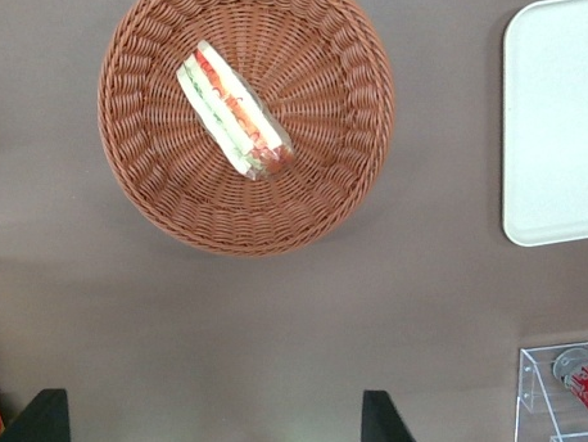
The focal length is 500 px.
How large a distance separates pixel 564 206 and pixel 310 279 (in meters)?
0.308

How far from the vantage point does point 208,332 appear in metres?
0.626

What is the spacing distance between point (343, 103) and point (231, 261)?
223mm

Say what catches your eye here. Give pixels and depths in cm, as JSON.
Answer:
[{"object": "round reddish-brown basket", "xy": [150, 180], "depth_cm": 53.1}, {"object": "cream tray", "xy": [587, 116], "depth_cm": 57.1}, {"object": "sandwich", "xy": [235, 113], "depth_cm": 45.1}]

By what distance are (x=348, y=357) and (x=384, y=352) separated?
4.7 centimetres

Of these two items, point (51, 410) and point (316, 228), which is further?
point (316, 228)

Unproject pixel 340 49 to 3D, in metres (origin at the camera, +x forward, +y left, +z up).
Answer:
(0.514, -0.046, 0.173)

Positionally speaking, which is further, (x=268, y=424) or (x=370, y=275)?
(x=268, y=424)

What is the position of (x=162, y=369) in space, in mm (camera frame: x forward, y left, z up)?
(639, 174, -196)

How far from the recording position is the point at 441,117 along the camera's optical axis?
56.1 centimetres

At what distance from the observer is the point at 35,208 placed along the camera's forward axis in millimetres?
561

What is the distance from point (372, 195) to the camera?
0.584 metres

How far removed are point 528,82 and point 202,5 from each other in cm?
35.2

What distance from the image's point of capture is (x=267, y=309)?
62.1cm

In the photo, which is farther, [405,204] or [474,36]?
[405,204]

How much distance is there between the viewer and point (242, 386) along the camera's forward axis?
65.5 cm

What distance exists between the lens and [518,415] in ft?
2.283

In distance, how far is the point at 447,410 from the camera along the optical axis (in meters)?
0.687
